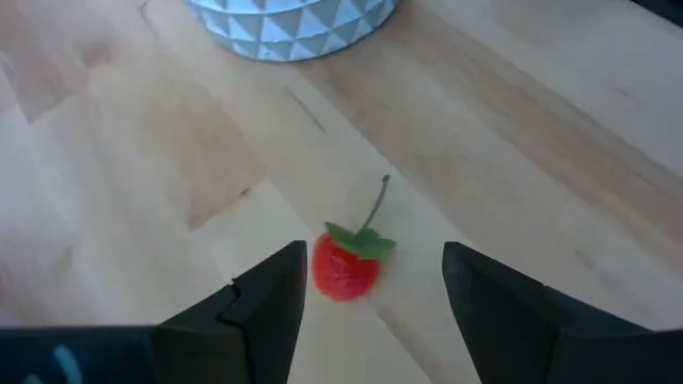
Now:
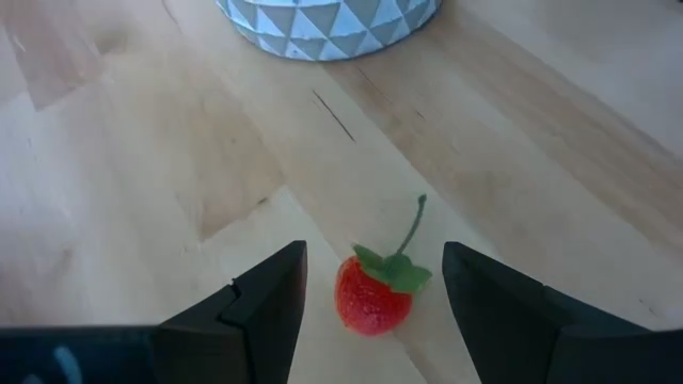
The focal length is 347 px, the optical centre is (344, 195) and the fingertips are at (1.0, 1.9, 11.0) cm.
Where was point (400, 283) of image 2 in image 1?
[367, 251]
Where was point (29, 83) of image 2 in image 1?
[19, 98]
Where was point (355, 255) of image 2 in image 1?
[328, 231]
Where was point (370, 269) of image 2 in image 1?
[341, 242]
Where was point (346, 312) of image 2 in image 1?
[320, 281]
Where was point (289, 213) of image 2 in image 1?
[269, 201]
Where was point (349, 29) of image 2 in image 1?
[313, 30]
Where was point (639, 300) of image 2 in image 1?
[575, 253]
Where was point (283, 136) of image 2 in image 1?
[260, 132]
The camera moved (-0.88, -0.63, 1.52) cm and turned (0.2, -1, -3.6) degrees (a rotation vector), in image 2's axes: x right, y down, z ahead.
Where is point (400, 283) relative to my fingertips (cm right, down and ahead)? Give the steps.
Same point in image 1: (367, 251)
Lens distortion: small
Without the rotation = (367, 251) rotated by (-0.2, 1, 3.6) degrees = (369, 254)
Shift in x = 369 - 400 = -31 px
Pixels from centre = 369 - 344 = 25 px
Depth = (focal length · move right - pixels from centre · move ahead) / shift = (347 · (-0.88) - 25 · 1.52) / (-31) = (-305.36 - 38) / (-31) = -343.36 / (-31) = 11.1 cm
Right of the camera = (x - centre x) · depth / focal length = (400 - 344) · 11.1 / 347 = 1.8 cm
Down from the camera = (y - centre y) · depth / focal length = (283 - 195) · 11.1 / 347 = 2.8 cm
Offset = (right, down, depth) - fingertips = (1.8, 2.8, 11.1) - (1.0, 1.9, 11.0) = (0.8, 0.9, 0.1) cm
Between the fingers? yes
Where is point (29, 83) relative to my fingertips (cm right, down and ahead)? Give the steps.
Same point in image 1: (19, 98)
Lens distortion: small
Without the rotation = (19, 98) rotated by (-0.2, 1, 3.6) degrees = (37, 81)
Shift in x = 37 - 29 = 8 px, too small to triangulate
Estimated depth ≈ 19.4 cm
Right of the camera ≈ -17.9 cm
Down from the camera ≈ -6.3 cm
Offset = (right, down, depth) - fingertips = (-17.9, -6.3, 19.4) - (1.0, 1.9, 11.0) = (-18.9, -8.2, 8.4) cm
Between the fingers? no
